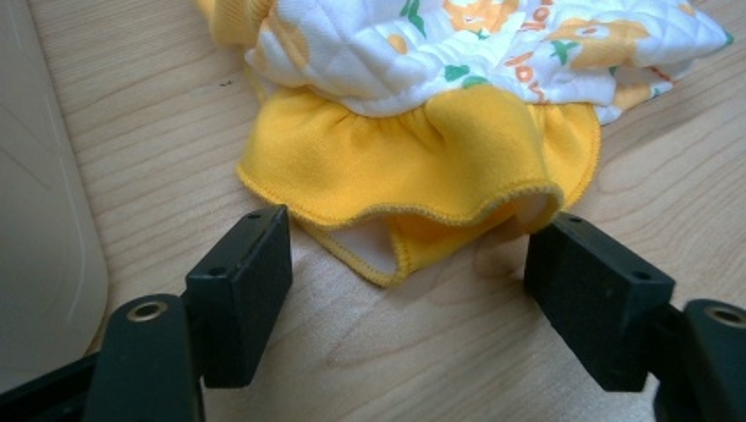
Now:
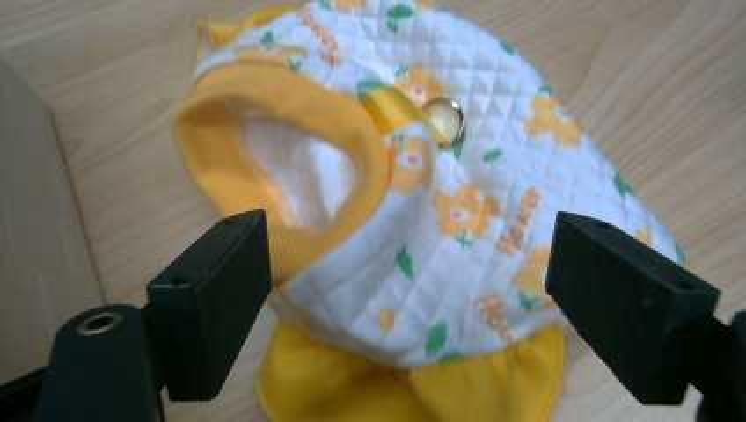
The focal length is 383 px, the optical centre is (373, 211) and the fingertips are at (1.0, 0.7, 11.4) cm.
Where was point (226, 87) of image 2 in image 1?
out of view
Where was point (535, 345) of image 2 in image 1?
[567, 119]
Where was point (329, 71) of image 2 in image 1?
out of view
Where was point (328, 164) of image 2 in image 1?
out of view
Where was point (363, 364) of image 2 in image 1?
[367, 123]
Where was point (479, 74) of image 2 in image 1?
out of view
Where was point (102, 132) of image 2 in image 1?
out of view
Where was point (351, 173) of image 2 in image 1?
out of view
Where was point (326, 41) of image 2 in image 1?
out of view
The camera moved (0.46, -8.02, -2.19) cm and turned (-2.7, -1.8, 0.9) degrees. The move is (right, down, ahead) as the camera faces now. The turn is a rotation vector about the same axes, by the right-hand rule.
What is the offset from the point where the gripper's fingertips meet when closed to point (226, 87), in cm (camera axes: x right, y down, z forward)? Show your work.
In image 1: out of view, so can't triangulate
Estimated depth ~ 14.6 cm
Right of the camera = (x - centre x) * depth / focal length = (226 - 373) * 14.6 / 383 = -5.6 cm
Down from the camera = (y - centre y) * depth / focal length = (87 - 211) * 14.6 / 383 = -4.7 cm
Offset = (right, down, depth) - fingertips = (-5.6, -4.7, 14.6) - (1.0, 0.7, 11.4) = (-6.6, -5.4, 3.2) cm
Would the fingertips close on that exact spot? no
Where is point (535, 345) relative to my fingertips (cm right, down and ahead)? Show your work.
In image 1: (567, 119)
Lens distortion: small
With the camera's turn undone = (567, 119) rotated by (2.7, 1.8, -0.9) degrees = (583, 95)
Disparity in y = 95 - 345 = -250 px
Pixels from centre = 95 - 211 = -116 px
Depth = (focal length * move down - pixels from centre * move ahead) / disparity = (383 * (-8.02) - (-116) * (-2.19)) / (-250) = (-3071.66 - 254.04) / (-250) = -3325.7 / (-250) = 13.3 cm
Right of the camera = (x - centre x) * depth / focal length = (535 - 373) * 13.3 / 383 = 5.6 cm
Down from the camera = (y - centre y) * depth / focal length = (345 - 211) * 13.3 / 383 = 4.7 cm
Offset = (right, down, depth) - fingertips = (5.6, 4.7, 13.3) - (1.0, 0.7, 11.4) = (4.6, 4.0, 1.9) cm
Would the fingertips close on that exact spot? no
